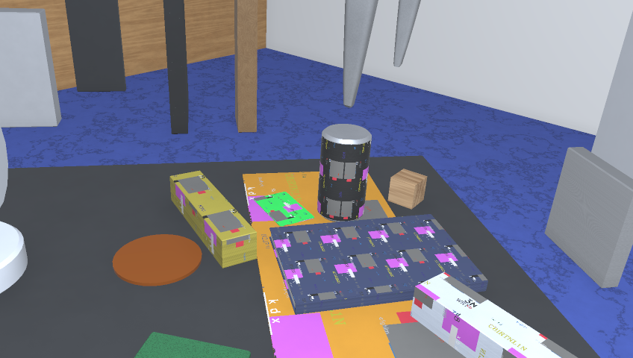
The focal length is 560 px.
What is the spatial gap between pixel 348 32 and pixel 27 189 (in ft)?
2.197

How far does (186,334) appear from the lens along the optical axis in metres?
0.562

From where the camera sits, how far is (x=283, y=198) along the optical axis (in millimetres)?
821

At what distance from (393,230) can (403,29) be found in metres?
0.375

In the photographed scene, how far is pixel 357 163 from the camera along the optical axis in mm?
730

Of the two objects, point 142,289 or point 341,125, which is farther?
point 341,125

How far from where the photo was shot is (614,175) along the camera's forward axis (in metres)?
1.769

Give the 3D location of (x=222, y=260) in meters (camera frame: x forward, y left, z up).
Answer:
(0.659, 0.109, -0.095)

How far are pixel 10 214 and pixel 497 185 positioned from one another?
83.15 inches

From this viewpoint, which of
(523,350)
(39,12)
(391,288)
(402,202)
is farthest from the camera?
(39,12)

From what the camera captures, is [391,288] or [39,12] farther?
[39,12]

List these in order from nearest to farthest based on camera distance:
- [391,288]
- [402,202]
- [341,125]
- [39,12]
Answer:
[391,288] → [341,125] → [402,202] → [39,12]

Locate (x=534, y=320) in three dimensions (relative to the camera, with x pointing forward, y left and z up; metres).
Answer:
(0.611, -0.236, -0.153)

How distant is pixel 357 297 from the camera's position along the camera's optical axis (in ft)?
1.986

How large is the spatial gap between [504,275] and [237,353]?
0.355 m

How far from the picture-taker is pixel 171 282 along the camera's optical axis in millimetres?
634

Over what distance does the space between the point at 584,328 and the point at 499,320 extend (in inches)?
51.10

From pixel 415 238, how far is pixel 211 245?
10.03 inches

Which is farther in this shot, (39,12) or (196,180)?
(39,12)

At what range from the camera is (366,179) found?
75.7 centimetres

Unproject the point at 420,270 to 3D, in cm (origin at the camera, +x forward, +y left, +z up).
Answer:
(65.4, -12.1, -10.6)

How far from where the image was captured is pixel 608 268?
179.4 cm

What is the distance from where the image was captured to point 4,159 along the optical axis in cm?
61.8
